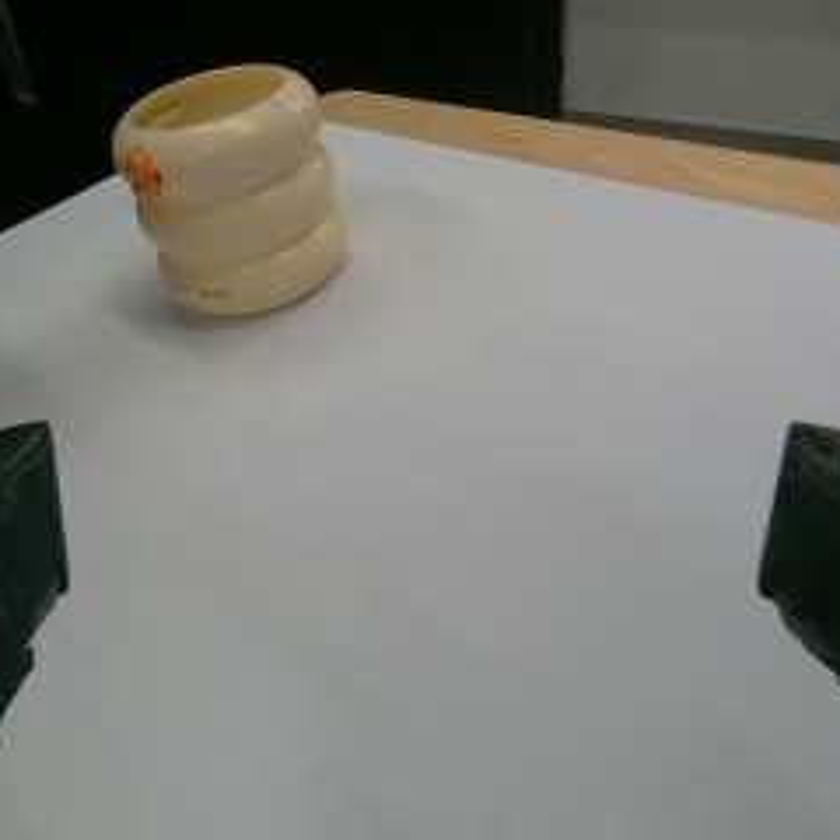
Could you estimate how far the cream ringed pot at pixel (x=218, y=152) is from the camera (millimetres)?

332 millimetres.

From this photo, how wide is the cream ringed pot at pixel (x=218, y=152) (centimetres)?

9.4 centimetres.

